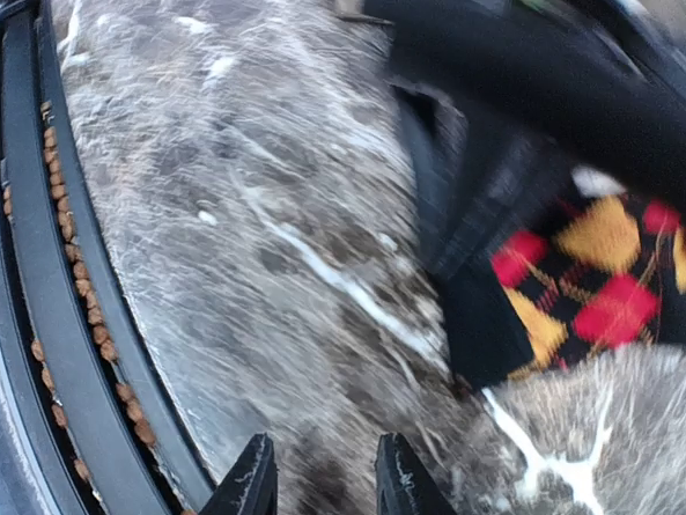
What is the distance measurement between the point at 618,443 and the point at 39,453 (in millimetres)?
229

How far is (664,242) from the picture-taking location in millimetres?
158

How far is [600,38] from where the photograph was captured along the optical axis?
7.4cm

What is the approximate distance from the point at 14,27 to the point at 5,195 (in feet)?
0.558

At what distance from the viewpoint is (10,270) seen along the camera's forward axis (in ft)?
0.414

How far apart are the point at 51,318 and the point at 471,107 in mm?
159

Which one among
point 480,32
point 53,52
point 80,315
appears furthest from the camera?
point 53,52

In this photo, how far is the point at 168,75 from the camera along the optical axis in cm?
17.6

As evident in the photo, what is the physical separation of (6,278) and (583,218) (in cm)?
25.2

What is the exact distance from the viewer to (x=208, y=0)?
0.207 metres

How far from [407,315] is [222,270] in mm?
69

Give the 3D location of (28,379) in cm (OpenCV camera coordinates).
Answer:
(-11.7, 4.6, 11.1)

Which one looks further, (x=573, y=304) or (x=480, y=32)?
(x=573, y=304)

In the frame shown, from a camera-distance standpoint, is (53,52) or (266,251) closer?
(266,251)

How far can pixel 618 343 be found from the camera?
0.144 metres

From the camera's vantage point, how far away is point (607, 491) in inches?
4.79

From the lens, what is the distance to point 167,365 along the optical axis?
12.4 cm

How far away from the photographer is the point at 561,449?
0.128 metres

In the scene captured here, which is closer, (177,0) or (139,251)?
(139,251)

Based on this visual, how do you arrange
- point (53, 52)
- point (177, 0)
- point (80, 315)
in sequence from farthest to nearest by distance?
point (177, 0) → point (53, 52) → point (80, 315)

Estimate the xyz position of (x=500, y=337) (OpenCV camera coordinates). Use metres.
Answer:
(0.059, 0.030, 0.140)

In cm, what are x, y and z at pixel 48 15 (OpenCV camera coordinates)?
(-21.3, -17.6, 19.4)
